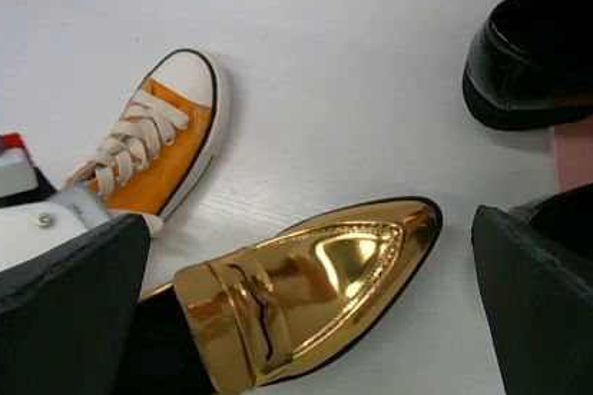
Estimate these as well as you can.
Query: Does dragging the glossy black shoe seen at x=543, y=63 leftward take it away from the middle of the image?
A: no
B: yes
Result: A
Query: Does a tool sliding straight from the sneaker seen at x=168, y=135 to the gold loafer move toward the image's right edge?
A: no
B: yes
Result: B
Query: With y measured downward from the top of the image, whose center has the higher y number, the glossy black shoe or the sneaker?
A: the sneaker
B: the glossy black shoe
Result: A
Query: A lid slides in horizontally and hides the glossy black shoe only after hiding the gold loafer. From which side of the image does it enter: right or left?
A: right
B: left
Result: B
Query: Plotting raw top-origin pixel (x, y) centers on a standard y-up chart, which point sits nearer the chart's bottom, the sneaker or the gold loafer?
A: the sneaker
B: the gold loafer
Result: A
